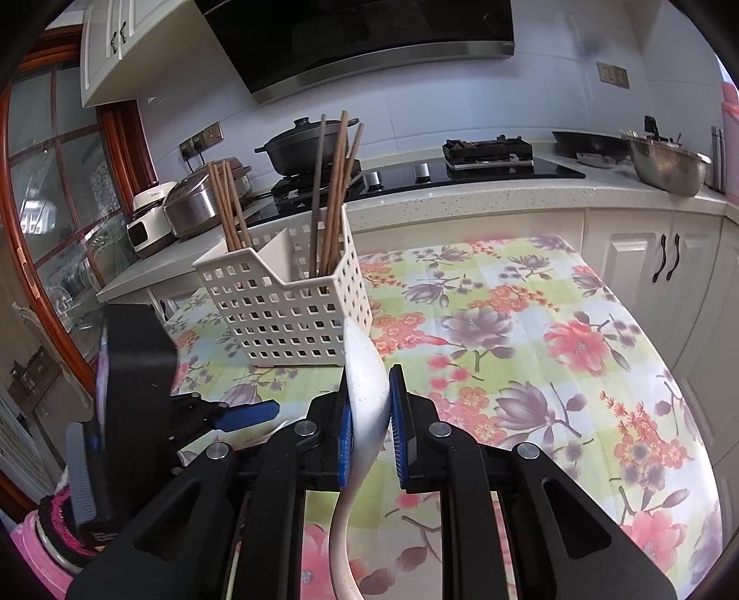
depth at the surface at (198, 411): 17.1 cm
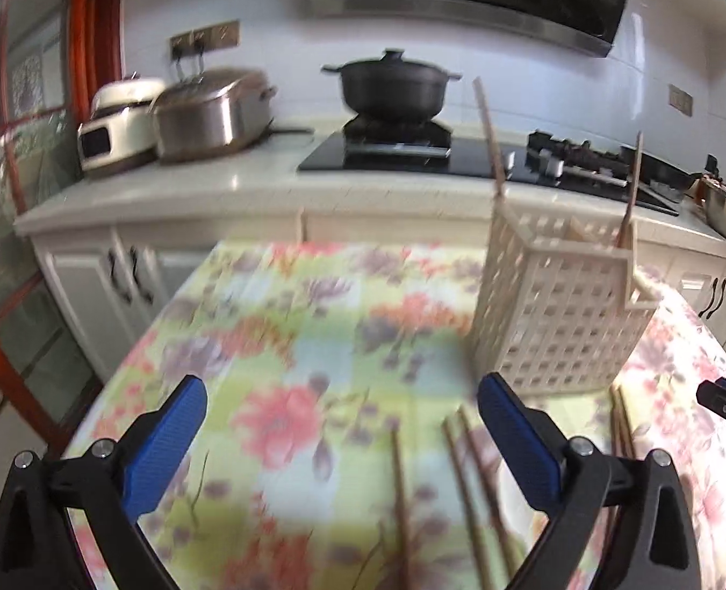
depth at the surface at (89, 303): 61.9 cm
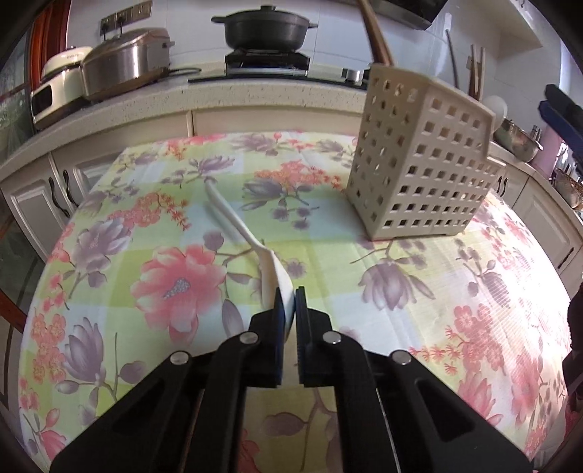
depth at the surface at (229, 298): 14.8 cm
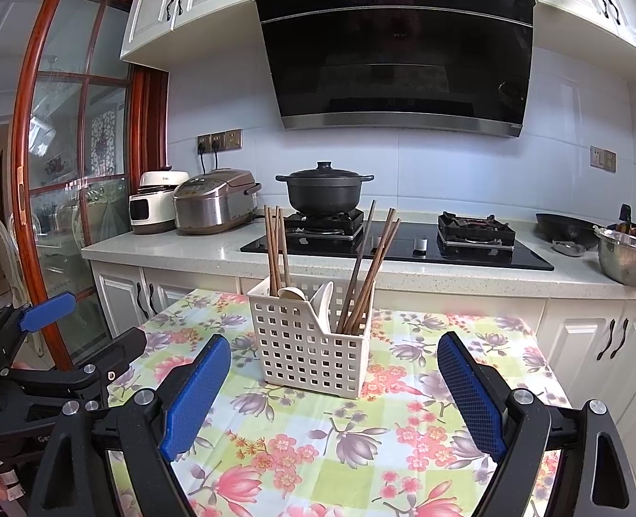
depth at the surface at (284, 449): 28.3 cm
